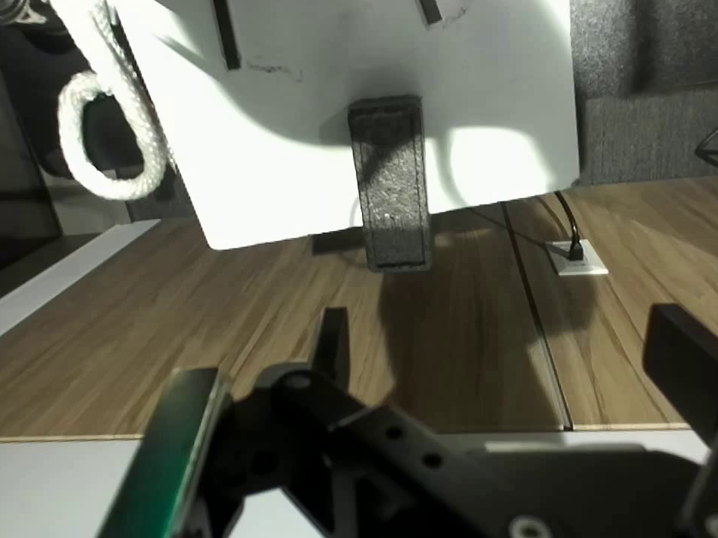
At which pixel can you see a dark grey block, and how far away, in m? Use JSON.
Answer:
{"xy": [394, 193], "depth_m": 0.385}

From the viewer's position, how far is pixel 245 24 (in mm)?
386

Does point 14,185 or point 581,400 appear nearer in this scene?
point 581,400

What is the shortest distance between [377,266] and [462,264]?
0.640 meters

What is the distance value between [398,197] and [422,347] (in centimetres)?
43.2

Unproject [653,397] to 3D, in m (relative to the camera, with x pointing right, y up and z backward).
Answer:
(0.343, -0.150, -0.616)

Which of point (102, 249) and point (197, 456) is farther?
point (102, 249)

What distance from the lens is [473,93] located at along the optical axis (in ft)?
1.247

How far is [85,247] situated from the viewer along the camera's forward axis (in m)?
1.436

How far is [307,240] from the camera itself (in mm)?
1248

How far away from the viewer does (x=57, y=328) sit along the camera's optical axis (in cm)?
101.9

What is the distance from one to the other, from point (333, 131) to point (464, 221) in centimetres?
85.0

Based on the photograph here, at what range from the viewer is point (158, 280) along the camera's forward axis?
116.1cm

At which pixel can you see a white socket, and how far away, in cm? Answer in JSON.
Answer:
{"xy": [581, 267], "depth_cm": 93.4}

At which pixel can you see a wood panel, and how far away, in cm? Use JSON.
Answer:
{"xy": [282, 321], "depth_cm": 91.4}

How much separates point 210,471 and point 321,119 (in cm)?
34.5

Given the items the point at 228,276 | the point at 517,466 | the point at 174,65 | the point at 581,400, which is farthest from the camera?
the point at 228,276

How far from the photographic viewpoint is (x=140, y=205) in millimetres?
1579

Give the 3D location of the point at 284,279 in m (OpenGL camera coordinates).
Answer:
(-0.142, -0.019, -1.075)

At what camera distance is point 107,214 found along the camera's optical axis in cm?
156.3
